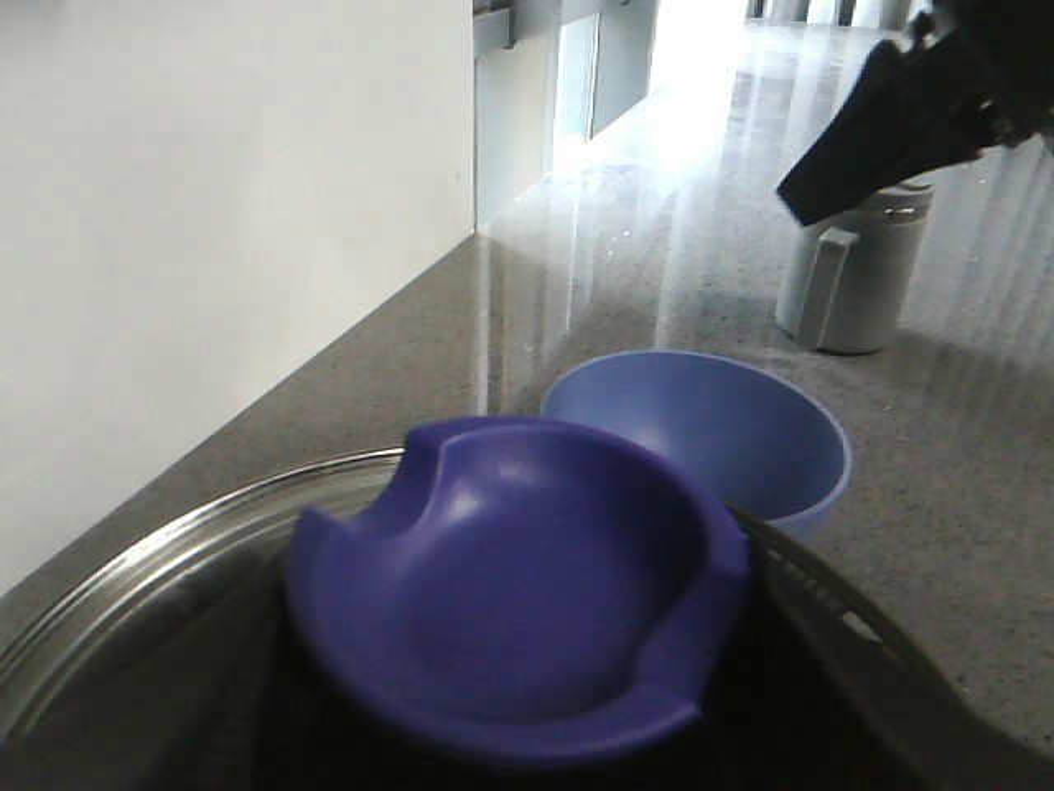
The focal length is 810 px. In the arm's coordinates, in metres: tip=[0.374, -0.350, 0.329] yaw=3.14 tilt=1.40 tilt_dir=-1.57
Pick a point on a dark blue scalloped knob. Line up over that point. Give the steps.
Dark blue scalloped knob: pixel (519, 602)
Going straight down, the gripper lands at: (525, 593)
Error right in the picture: about -0.001 m
Error up in the picture: about -0.010 m
Picture right, in the arm's axes = (cos(yaw), sin(yaw)) = (cos(3.14), sin(3.14)) = (-1.000, 0.002)
Picture up, in the arm's axes = (-sin(yaw), cos(yaw)) = (-0.002, -1.000)
Move = error right * picture right + error up * picture up = -0.001 * (-1.000, 0.002) + (-0.010) * (-0.002, -1.000) = (0.001, 0.010) m
New position = tip + move = (0.374, -0.350) + (0.001, 0.010) = (0.375, -0.340) m
Distance to move = sqrt(0.001^2 + 0.010^2) = 0.010 m
Lined up before moving (within 0.02 m)? 0.010 < 0.02, so yes
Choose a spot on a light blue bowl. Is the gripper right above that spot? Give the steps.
Light blue bowl: pixel (700, 437)
Going straight down, the gripper lands at: (525, 593)
Error right in the picture: about 0.104 m
Error up in the picture: about 0.293 m
Picture right, in the arm's axes = (cos(yaw), sin(yaw)) = (cos(3.14), sin(3.14)) = (-1.000, 0.002)
Picture up, in the arm's axes = (-sin(yaw), cos(yaw)) = (-0.002, -1.000)
Move = error right * picture right + error up * picture up = 0.104 * (-1.000, 0.002) + 0.293 * (-0.002, -1.000) = (-0.105, -0.293) m
New position = tip + move = (0.374, -0.350) + (-0.105, -0.293) = (0.269, -0.643) m
Distance to move = sqrt((-0.105)^2 + (-0.293)^2) = 0.311 m
Lined up (within 0.02 m)? 0.311 >= 0.02, so no
